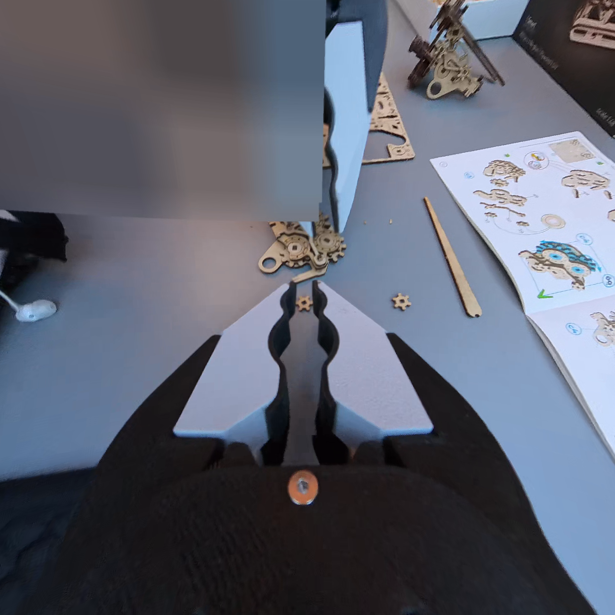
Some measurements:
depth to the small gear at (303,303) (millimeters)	178
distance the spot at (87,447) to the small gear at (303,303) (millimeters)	150
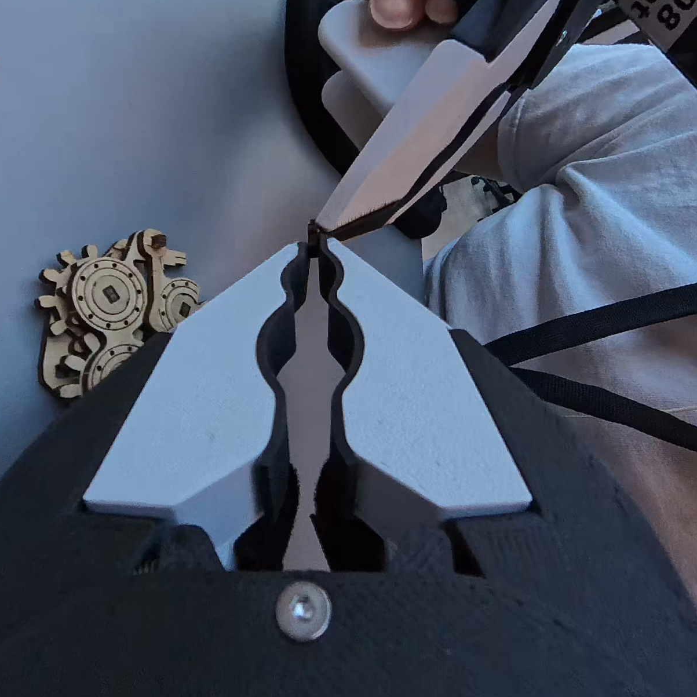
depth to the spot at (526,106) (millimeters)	359
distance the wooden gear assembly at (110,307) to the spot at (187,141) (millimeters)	78
